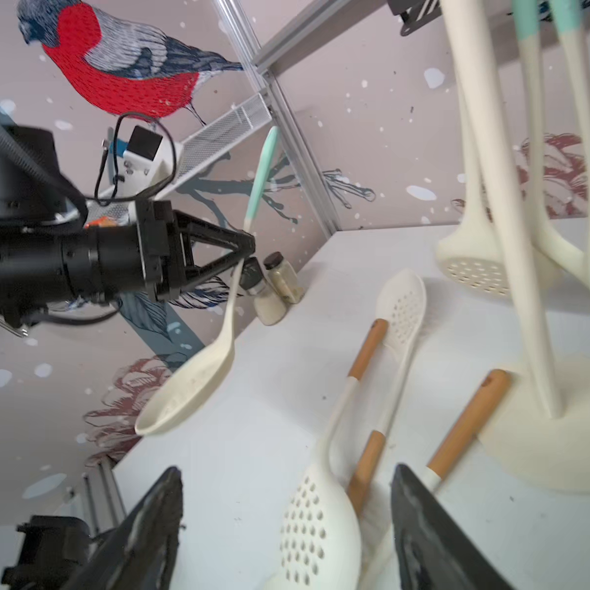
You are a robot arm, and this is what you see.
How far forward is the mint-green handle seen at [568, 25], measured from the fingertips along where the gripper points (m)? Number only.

0.132

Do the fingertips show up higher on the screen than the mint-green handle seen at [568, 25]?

no

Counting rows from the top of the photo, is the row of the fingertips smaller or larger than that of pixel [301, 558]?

smaller

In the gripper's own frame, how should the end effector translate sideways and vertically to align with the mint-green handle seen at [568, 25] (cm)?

right: 13.4 and up: 12.3

